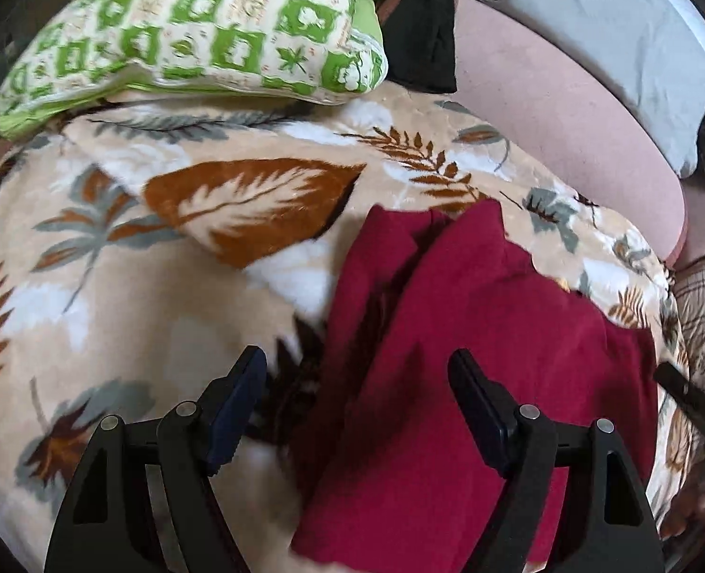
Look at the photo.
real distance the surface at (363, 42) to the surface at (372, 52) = 1.9 centimetres.
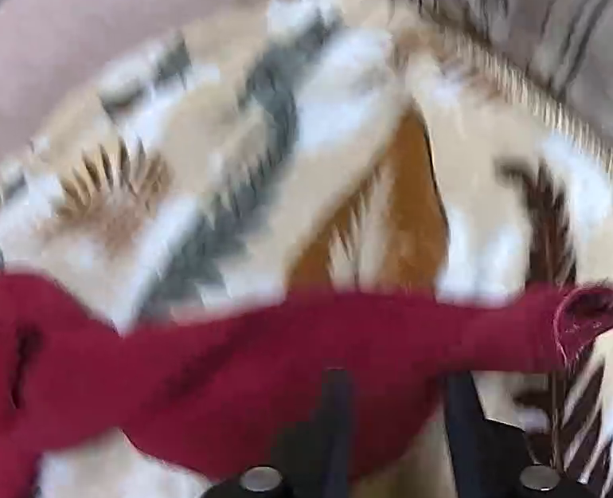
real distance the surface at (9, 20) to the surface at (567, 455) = 70.9 centimetres.
